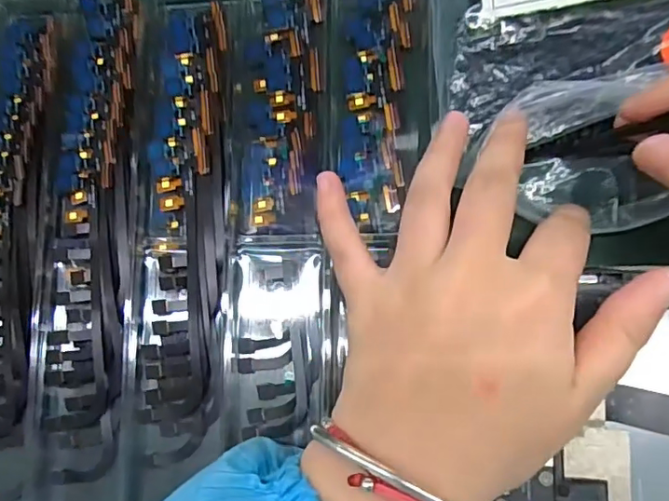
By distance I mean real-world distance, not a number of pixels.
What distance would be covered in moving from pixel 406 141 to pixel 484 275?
88 millimetres

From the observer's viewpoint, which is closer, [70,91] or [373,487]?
[373,487]

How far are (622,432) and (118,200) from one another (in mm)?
216

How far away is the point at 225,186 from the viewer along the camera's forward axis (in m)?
0.229

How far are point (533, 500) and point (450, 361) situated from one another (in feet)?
0.216

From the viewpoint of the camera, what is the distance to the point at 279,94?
24.9 centimetres

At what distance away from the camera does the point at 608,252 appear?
23.2 cm

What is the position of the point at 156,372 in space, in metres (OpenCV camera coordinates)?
(-0.076, 0.052, 0.213)

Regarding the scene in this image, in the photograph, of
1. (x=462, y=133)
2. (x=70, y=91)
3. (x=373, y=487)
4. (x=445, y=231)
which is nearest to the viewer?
(x=373, y=487)

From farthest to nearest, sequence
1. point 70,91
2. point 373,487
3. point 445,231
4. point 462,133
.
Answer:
point 70,91
point 462,133
point 445,231
point 373,487

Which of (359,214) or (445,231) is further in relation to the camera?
(359,214)

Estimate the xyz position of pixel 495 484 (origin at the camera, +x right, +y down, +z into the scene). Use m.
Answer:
(0.049, 0.072, 0.160)

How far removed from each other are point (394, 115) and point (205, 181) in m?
0.087

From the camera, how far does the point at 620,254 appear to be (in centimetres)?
23.1

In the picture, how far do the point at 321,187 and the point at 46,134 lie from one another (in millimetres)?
132

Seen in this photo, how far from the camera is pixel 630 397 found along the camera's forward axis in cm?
19.2

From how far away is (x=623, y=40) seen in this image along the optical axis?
24.0cm

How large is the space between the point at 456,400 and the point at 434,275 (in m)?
0.043

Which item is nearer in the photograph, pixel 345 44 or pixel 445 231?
pixel 445 231

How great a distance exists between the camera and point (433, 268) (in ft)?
0.595

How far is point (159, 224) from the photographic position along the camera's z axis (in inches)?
9.10

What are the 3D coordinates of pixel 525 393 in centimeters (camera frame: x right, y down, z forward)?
(5.6, 4.3, 16.0)

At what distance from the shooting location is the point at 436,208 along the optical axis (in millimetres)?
194
